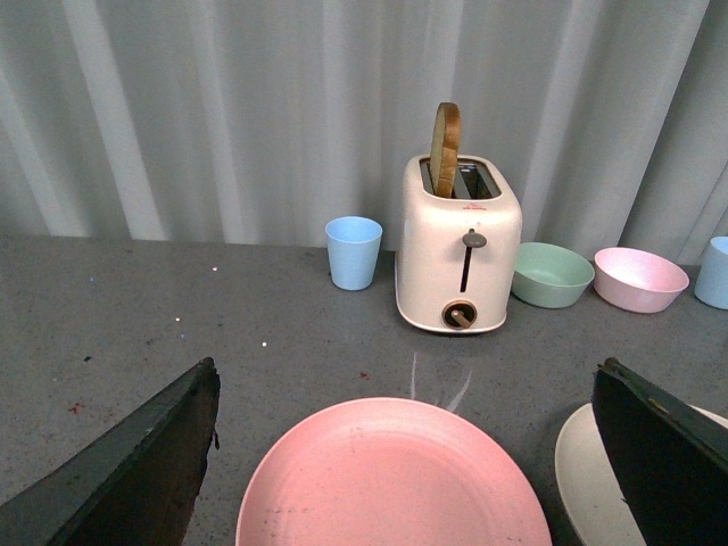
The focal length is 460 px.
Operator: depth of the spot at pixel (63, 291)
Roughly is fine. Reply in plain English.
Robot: Looks like 61 centimeters.
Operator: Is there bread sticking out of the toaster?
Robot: Yes, one slice.
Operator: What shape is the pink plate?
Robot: The pink plate is round.
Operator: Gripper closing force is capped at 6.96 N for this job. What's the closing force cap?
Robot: The gripper's closing force is capped at 6.96 N.
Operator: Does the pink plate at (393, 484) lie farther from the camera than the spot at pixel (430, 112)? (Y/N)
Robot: N.
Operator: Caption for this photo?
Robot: A cream toaster stands among pastel cups, bowls and plates on a dark speckled surface, with a grey curtain behind.
